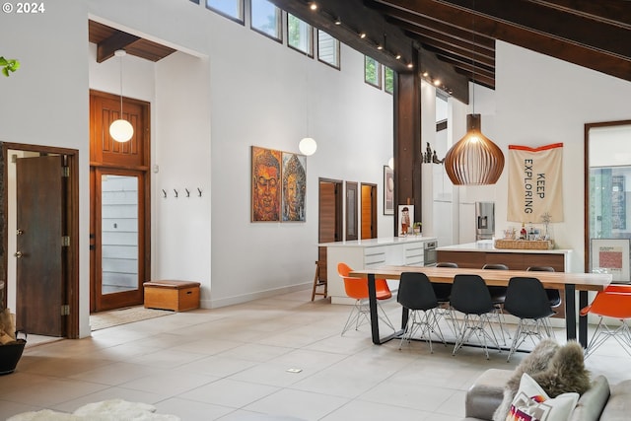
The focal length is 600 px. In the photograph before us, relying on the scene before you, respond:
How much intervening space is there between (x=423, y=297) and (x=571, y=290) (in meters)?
1.36

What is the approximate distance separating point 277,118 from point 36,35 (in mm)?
4532

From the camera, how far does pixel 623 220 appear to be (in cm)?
774

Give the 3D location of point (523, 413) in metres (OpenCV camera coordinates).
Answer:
(0.78, 0.76, 2.26)

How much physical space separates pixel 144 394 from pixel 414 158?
7764 millimetres

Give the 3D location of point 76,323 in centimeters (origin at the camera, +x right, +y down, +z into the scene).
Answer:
(-263, 125, 665)

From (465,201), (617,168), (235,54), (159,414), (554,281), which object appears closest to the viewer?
(159,414)

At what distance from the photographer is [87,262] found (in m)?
6.75

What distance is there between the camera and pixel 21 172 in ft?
22.7

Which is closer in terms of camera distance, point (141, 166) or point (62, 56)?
point (62, 56)

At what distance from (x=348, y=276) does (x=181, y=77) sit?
413 cm

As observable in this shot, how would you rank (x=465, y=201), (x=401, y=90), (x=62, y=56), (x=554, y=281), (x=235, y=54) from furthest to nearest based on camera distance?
1. (x=465, y=201)
2. (x=401, y=90)
3. (x=235, y=54)
4. (x=62, y=56)
5. (x=554, y=281)

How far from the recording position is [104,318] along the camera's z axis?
7887mm

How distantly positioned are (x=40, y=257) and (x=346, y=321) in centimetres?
369

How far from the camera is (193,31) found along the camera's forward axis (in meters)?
8.43

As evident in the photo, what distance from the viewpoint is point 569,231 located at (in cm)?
789

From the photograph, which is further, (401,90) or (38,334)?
(401,90)

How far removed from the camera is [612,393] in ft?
8.21

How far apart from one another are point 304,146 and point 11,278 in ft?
16.0

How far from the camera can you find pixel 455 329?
21.3 feet

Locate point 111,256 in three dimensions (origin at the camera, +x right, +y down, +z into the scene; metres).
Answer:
(-2.90, 0.66, 8.62)

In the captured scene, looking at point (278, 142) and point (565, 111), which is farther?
point (278, 142)

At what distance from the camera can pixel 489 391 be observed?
2.96m
